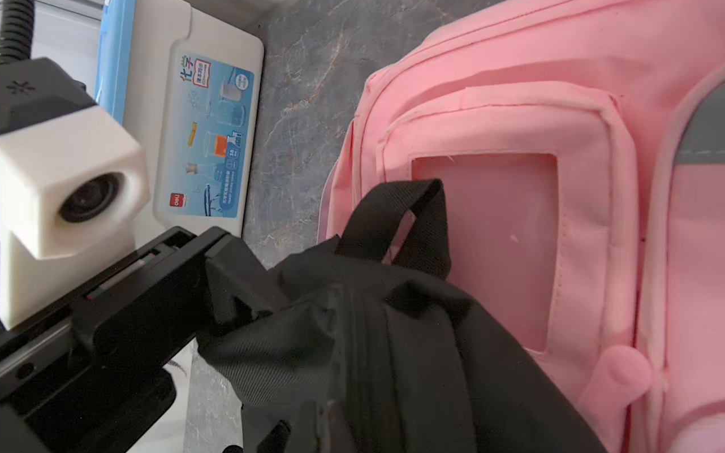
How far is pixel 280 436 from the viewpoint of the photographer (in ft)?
0.410

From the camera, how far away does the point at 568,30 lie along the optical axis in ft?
0.503

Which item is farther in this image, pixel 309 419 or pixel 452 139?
pixel 452 139

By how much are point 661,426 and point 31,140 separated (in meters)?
0.196

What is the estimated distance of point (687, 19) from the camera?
13.2cm

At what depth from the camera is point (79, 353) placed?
0.127 metres

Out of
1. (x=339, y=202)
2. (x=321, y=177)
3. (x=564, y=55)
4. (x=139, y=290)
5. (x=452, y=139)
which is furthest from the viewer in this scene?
(x=321, y=177)

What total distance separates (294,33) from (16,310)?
405mm

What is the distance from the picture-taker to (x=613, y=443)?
5.74 inches

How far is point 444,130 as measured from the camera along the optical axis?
0.190 m

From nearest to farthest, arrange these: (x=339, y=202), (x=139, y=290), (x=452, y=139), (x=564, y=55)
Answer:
(x=139, y=290) < (x=564, y=55) < (x=452, y=139) < (x=339, y=202)

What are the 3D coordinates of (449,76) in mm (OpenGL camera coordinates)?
(40, 67, -186)

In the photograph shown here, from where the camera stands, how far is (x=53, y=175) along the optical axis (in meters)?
0.081

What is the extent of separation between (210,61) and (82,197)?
1.379 ft

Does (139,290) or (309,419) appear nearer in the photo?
(309,419)

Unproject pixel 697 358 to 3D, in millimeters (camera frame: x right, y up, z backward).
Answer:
(98, -36, -129)

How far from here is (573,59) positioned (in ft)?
0.499

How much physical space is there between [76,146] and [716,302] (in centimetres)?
18.1

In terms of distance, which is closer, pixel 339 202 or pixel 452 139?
pixel 452 139

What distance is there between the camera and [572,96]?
0.489ft

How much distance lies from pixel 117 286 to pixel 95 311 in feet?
0.040

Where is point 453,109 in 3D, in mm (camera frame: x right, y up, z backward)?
(42, 52, -185)

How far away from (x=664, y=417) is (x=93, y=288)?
198 millimetres
